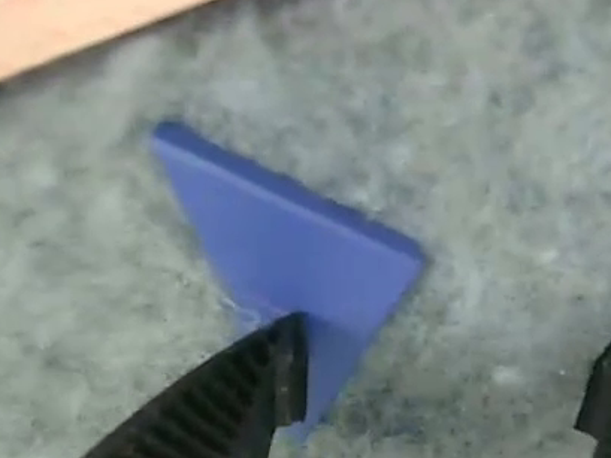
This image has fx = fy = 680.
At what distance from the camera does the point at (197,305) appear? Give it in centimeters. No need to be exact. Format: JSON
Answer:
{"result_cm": 13}
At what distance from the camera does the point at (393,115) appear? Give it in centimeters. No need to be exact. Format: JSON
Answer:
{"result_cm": 11}
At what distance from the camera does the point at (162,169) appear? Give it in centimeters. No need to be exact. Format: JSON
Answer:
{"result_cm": 12}
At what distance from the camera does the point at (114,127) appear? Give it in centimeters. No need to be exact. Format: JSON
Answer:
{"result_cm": 11}
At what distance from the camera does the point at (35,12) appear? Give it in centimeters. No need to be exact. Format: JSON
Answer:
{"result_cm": 10}
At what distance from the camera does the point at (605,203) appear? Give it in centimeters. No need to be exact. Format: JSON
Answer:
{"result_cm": 11}
